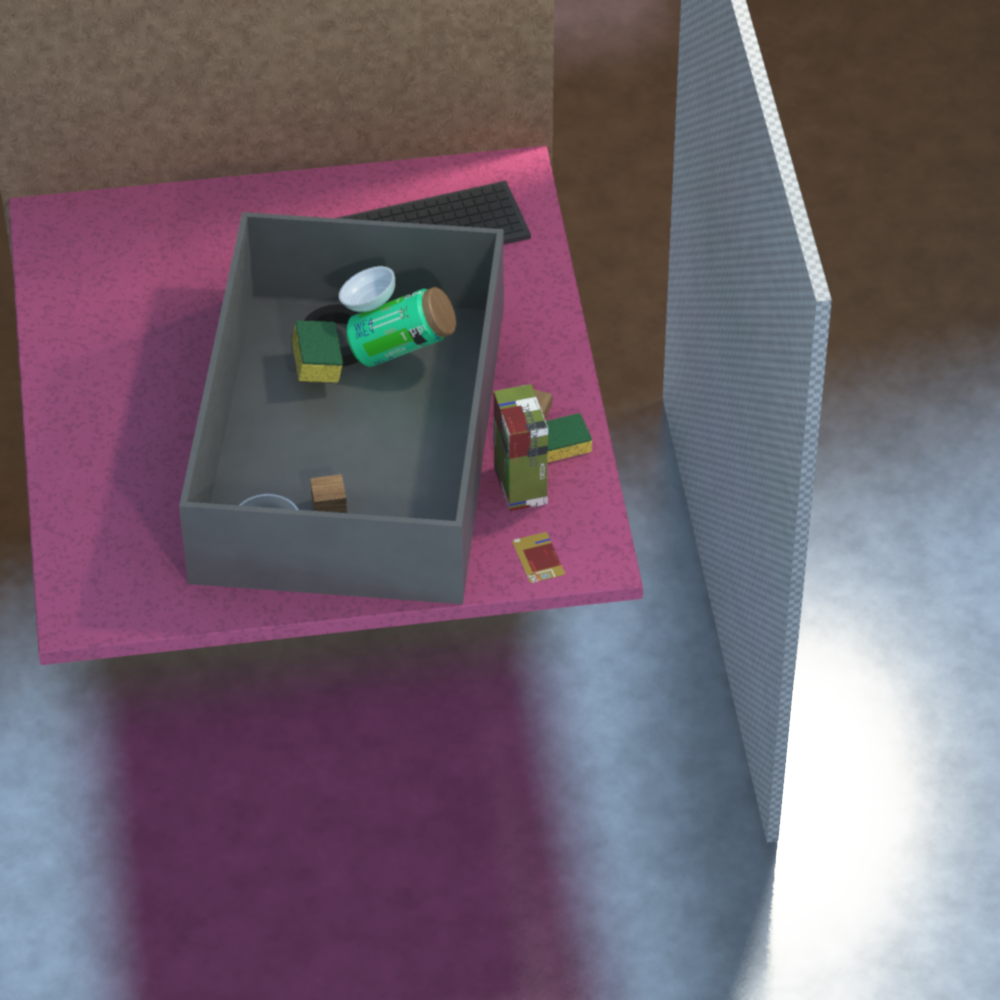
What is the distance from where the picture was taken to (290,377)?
17.219 feet

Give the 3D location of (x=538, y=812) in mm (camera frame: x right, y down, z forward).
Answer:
(62, 500, 5519)

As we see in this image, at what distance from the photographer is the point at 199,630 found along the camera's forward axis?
4923 mm

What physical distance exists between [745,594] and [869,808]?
41.3 cm

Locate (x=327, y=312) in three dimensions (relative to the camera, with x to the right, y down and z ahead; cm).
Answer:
(-26.6, -28.9, 530.6)

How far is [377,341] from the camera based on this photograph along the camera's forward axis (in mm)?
5180

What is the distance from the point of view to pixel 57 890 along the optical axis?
17.788ft

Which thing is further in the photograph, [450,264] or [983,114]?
[983,114]

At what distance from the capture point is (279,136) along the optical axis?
216.51 inches

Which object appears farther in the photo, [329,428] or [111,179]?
[111,179]

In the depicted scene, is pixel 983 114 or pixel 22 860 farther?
pixel 983 114

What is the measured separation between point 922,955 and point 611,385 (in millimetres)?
1298

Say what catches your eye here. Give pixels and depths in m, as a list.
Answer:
- card [538,557]: 5.010 m
- sponge [568,437]: 5.126 m

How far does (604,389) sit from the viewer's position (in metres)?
6.135

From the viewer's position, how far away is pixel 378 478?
5.111 meters

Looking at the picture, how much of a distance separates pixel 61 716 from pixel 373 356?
90.1 cm

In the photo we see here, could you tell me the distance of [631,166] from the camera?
6519mm

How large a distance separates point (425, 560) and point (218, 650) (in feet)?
3.092
